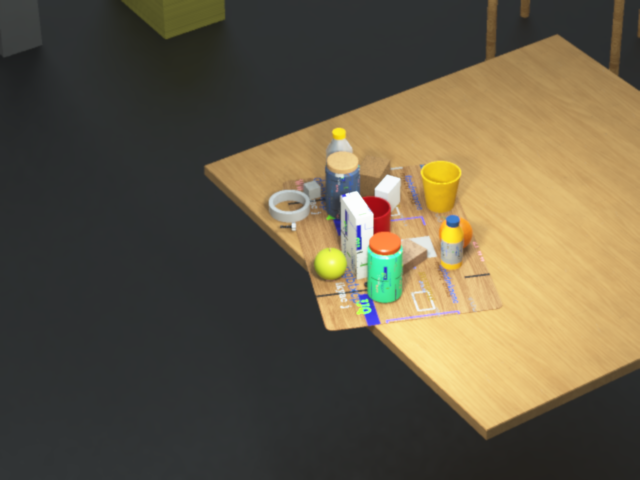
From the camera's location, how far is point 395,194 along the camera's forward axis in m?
4.748

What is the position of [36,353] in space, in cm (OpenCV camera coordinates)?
(-72.4, 29.0, 532.0)

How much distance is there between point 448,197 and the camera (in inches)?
185.86

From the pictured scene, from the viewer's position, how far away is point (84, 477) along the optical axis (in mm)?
4950

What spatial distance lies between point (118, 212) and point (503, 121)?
1.275m

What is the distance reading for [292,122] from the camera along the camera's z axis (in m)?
6.150

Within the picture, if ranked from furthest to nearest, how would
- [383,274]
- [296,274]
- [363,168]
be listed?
[296,274]
[363,168]
[383,274]

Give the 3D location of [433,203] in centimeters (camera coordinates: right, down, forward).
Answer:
(25.8, -8.3, 473.6)

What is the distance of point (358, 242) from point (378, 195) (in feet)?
0.834

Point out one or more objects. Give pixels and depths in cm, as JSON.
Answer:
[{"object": "block", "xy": [312, 190], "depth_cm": 478.5}, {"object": "jar", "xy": [340, 180], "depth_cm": 466.4}]

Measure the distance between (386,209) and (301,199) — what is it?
22.6cm

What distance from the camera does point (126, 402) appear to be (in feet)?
16.940

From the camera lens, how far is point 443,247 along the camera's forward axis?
4.557 meters

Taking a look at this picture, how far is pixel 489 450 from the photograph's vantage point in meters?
5.004

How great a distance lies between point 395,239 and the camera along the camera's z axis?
4.435m

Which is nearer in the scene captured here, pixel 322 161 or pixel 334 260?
pixel 334 260

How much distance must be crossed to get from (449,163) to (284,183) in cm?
39.4

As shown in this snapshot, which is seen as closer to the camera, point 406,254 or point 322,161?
point 406,254
